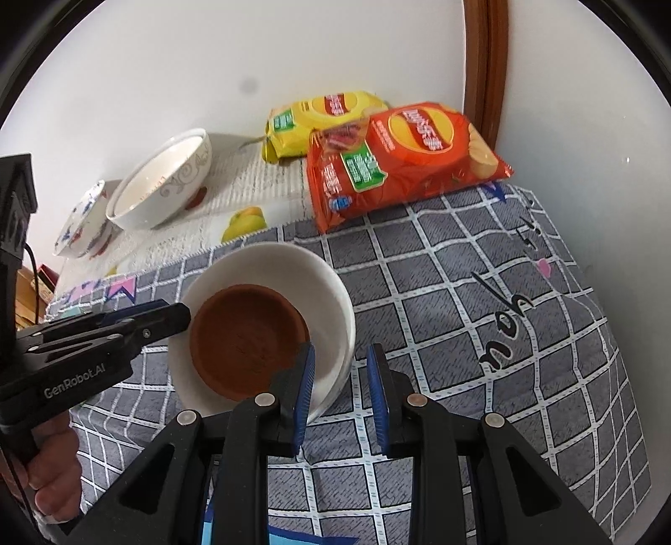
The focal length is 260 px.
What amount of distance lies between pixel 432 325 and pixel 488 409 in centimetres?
7.4

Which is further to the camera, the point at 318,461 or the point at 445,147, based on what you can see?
the point at 445,147

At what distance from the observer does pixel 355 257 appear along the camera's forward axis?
0.218 m

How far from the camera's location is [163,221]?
0.284 meters

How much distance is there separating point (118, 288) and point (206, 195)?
0.184 m

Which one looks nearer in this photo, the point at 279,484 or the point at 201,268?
the point at 279,484

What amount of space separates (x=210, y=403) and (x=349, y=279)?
0.138m

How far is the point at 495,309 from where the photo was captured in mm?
161

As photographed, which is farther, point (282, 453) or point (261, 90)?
point (261, 90)

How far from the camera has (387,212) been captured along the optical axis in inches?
9.40

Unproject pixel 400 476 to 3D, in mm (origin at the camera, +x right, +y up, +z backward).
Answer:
(38, -121, -128)

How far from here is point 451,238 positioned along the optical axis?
0.208 m

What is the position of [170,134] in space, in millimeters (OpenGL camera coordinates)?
(-300, 267, -325)

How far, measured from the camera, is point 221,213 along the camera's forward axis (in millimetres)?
274

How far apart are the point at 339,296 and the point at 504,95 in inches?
17.86

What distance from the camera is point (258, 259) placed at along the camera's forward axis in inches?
6.66

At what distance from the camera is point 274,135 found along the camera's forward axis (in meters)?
0.269

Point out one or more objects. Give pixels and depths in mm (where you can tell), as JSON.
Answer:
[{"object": "blue-patterned bowl", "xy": [84, 222]}, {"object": "brown clay dish", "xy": [248, 340], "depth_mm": 136}, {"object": "white bowl", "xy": [269, 264], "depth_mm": 171}]
